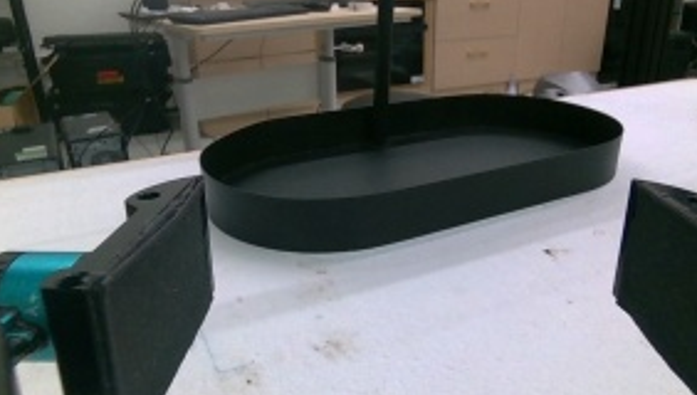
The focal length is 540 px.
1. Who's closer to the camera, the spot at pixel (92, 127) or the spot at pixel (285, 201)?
The spot at pixel (285, 201).
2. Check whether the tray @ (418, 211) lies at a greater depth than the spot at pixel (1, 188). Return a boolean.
False
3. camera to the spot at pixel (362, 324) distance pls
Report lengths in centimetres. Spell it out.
Twenty-two centimetres.
